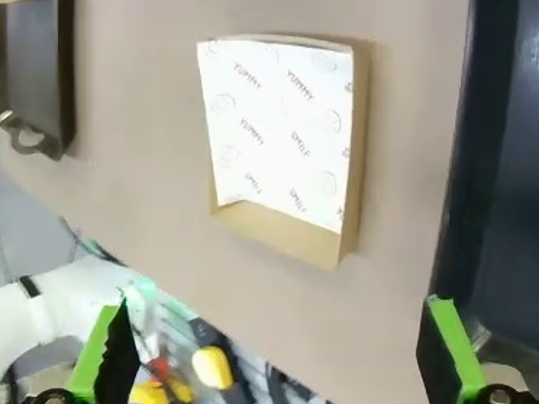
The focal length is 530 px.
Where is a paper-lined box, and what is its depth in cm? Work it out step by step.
Location: (284, 97)
Edge pixels: (273, 246), (284, 37)
Apparent span = √((284 - 273)² + (246 - 37)²) = 209 px
Actual span ≈ 15.2 cm
Depth = focal length × actual span / apparent span = 530 × 15.2 / 209 = 38.5 cm
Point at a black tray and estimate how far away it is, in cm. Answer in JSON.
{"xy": [29, 29], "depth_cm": 68.3}
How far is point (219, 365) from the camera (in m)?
0.716
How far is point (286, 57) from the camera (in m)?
0.349
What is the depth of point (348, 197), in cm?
33.3
